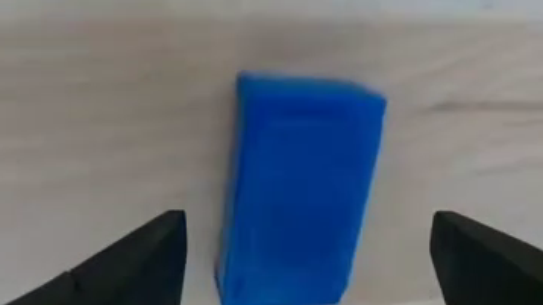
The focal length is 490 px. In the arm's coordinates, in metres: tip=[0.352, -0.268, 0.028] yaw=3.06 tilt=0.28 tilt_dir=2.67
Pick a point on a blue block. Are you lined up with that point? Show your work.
Blue block: pixel (301, 213)
Going straight down, the gripper lands at: (288, 193)
Gap right in the picture ≈ 0.003 m
Gap up in the picture ≈ -0.006 m
Picture right, in the arm's axes = (cos(yaw), sin(yaw)) = (cos(3.06), sin(3.06)) = (-0.997, 0.082)
Picture up, in the arm's axes = (-sin(yaw), cos(yaw)) = (-0.082, -0.997)
Move = gap right × picture right + gap up × picture up = 0.003 × (-0.997, 0.082) + (-0.006) × (-0.082, -0.997) = (-0.002, 0.006) m
New position = tip + move = (0.352, -0.268) + (-0.002, 0.006) = (0.350, -0.262) m
Length of the move = √((-0.002)² + 0.006²) = 0.006 m
Lined up (within 0.02 m)? 0.006 < 0.02, so yes
